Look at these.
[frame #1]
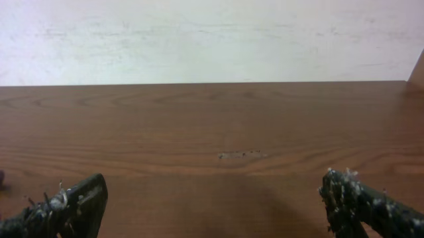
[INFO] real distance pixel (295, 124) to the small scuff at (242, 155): 0.15 m
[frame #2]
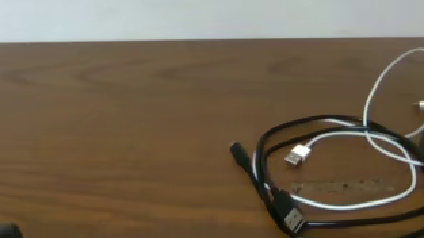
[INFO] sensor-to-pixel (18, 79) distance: 0.55 m
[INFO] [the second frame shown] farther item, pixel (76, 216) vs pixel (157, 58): pixel (157, 58)
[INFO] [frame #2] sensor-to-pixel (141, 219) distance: 0.34 m
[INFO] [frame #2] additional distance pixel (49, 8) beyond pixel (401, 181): 0.27 m
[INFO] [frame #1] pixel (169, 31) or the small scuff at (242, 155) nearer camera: the small scuff at (242, 155)
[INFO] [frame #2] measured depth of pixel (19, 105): 0.49 m
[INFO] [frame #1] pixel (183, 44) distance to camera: 0.54 m
